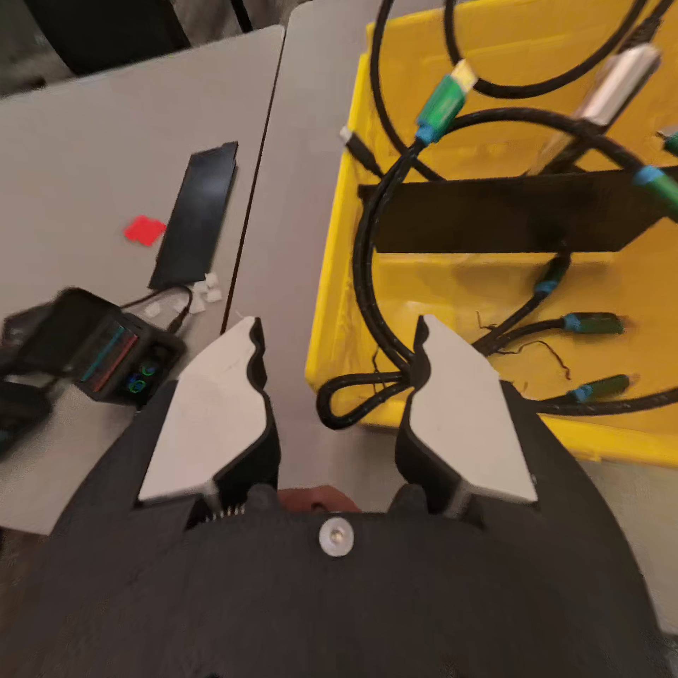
distance the long black box seen at (513, 213) to pixel (15, 601):
168 centimeters
the yellow bin seen at (330, 293) to the flat black slab seen at (198, 216) straight line:
29 centimeters
estimated depth of pixel (15, 601):
93 centimeters
estimated depth of pixel (100, 390):
24 centimeters
the long black box seen at (513, 213) depth (from camera):
19 centimeters
range to the yellow bin seen at (330, 293):
16 centimeters
